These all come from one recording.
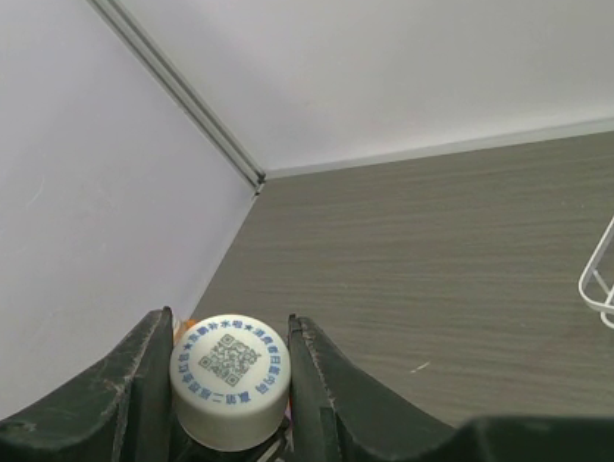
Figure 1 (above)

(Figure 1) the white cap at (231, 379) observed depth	0.13 m
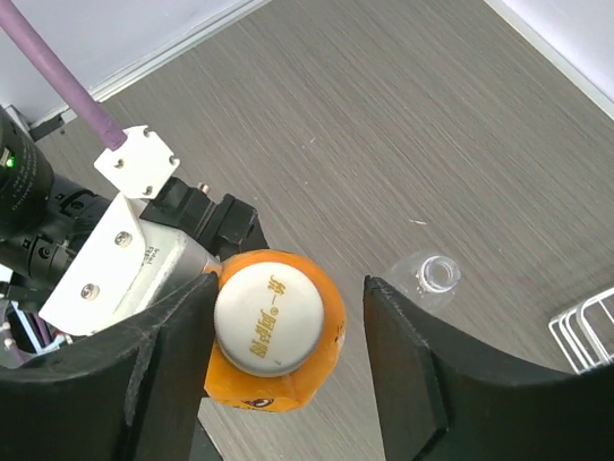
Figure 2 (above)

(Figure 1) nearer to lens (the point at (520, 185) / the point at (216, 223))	the point at (520, 185)
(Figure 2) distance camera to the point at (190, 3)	0.70 m
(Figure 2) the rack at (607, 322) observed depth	0.56 m
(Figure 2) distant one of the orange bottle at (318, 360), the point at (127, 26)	the point at (127, 26)
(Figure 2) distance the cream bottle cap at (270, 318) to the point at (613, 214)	0.63 m
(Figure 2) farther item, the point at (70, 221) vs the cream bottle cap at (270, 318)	the point at (70, 221)
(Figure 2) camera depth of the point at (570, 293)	0.57 m
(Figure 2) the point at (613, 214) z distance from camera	0.61 m
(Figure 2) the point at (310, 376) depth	0.15 m
